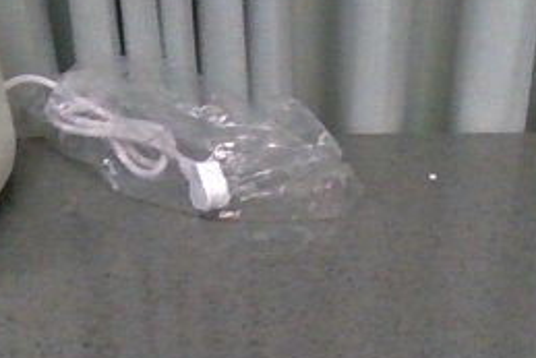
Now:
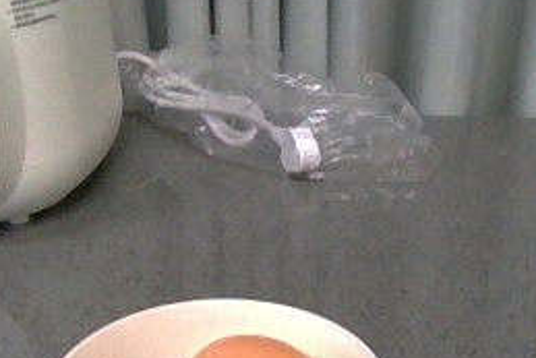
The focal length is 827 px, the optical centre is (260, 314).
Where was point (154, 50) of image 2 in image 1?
[59, 71]
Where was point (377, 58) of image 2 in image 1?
[304, 72]
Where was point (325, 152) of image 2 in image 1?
[235, 189]
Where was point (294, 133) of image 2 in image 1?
[201, 169]
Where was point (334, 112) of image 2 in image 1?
[243, 145]
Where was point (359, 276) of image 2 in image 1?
[258, 341]
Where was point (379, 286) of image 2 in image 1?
[278, 355]
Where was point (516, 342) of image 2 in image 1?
out of view
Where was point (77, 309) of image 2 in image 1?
out of view
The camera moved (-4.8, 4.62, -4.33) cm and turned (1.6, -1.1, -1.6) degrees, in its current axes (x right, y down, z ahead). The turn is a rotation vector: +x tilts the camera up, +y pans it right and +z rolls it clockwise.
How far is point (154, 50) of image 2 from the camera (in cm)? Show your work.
Same point in image 1: (59, 71)
Lens distortion: small
Without the rotation = (59, 71) rotated by (-1.6, 1.1, 1.6) degrees = (84, 92)
Parallax in x = 84 − 154 = -70 px
Pixels from centre = 84 − 260 = -176 px
Depth = (focal length × move right − pixels from centre × move ahead) ÷ parallax = (827 × (-4.8) − (-176) × (-4.33)) ÷ (-70) = (-3969.6 − 762.08) ÷ (-70) = -4731.68 ÷ (-70) = 67.6 cm
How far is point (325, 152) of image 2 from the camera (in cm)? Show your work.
Same point in image 1: (235, 189)
Lens distortion: small
Without the rotation = (235, 189) rotated by (-1.6, 1.1, 1.6) degrees = (254, 212)
Parallax in x = 254 − 325 = -71 px
Pixels from centre = 254 − 260 = -6 px
Depth = (focal length × move right − pixels from centre × move ahead) ÷ parallax = (827 × (-4.8) − (-6) × (-4.33)) ÷ (-71) = (-3969.6 − 25.98) ÷ (-71) = -3995.58 ÷ (-71) = 56.3 cm
